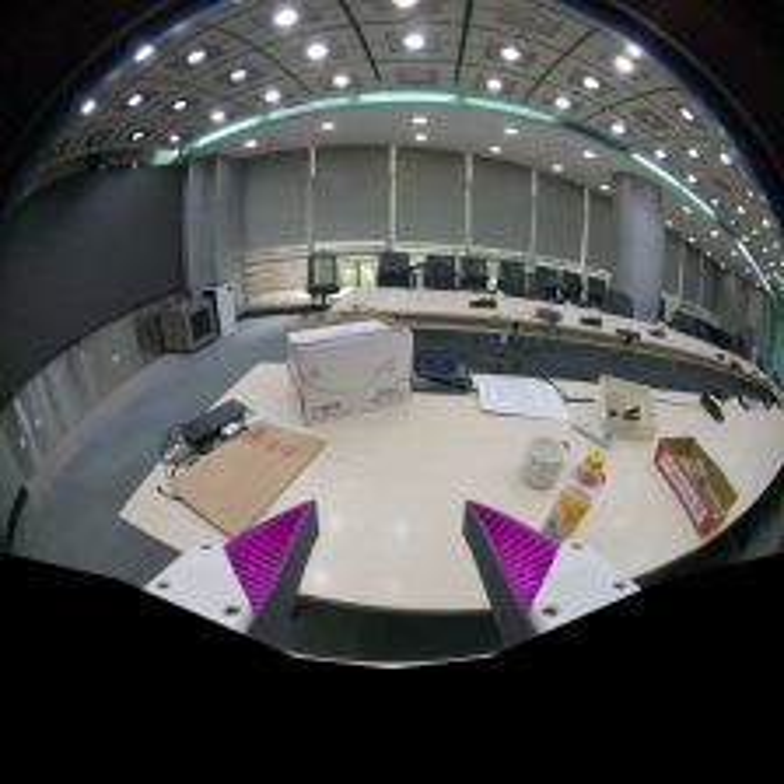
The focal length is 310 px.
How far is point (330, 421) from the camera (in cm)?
81.3
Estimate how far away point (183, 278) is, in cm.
347.3
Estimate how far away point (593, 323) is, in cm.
198.5
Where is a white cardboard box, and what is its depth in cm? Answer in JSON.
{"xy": [348, 365], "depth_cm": 75.8}
